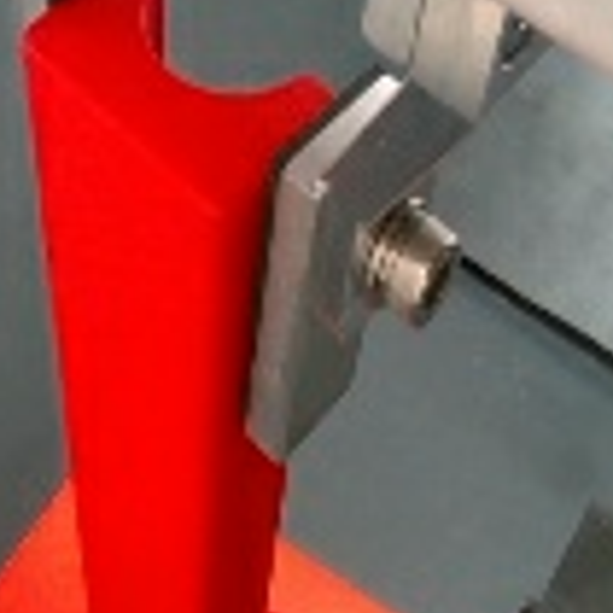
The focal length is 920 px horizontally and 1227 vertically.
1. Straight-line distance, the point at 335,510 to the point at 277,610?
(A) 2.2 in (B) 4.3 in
(B) 4.3 in
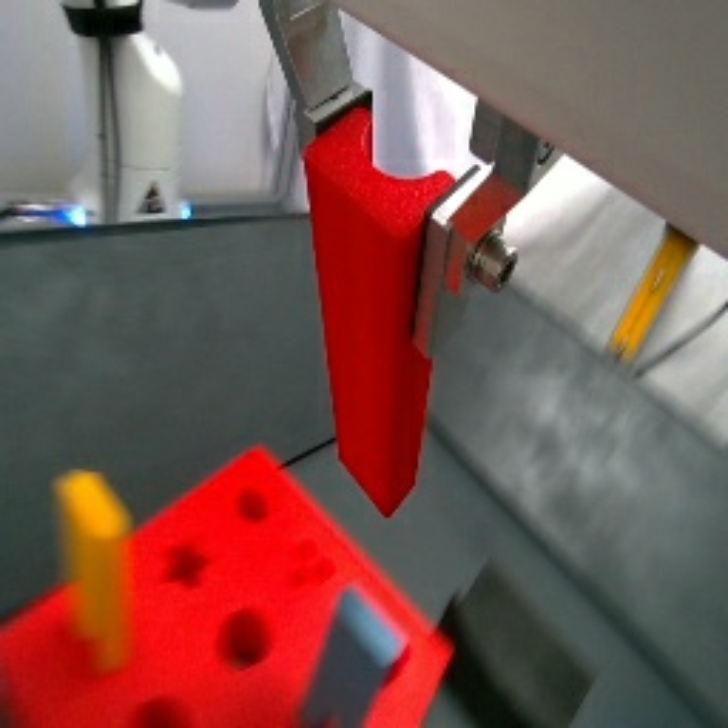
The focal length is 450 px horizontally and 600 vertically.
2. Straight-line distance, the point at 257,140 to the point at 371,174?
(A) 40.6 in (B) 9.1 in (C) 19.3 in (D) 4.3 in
(A) 40.6 in
